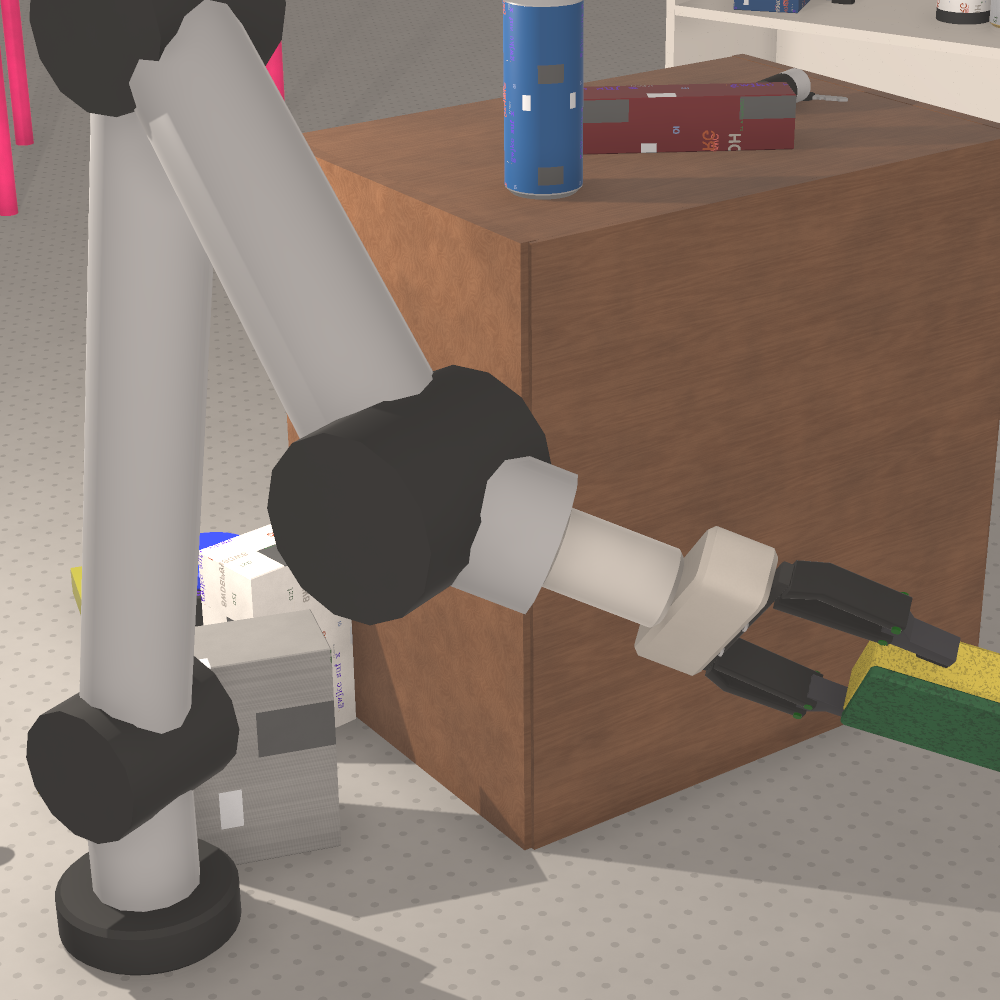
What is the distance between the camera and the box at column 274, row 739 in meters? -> Roughly 1.47 m
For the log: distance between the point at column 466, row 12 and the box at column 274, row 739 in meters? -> Roughly 2.94 m
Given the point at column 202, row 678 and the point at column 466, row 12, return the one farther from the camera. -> The point at column 466, row 12
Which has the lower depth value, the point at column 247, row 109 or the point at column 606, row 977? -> The point at column 247, row 109
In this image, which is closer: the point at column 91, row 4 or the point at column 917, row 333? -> The point at column 91, row 4
